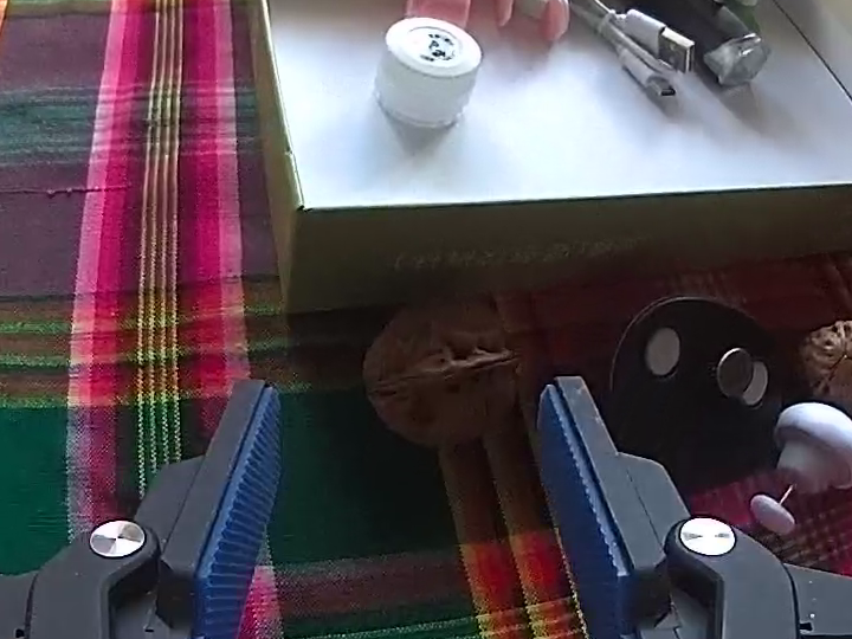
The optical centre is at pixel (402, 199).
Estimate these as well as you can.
In the camera's frame, with x right, y down, z forward, what is the (x, y, z) position of the white pushpin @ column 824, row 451 in inches? [3.6, 2.1, 5.4]
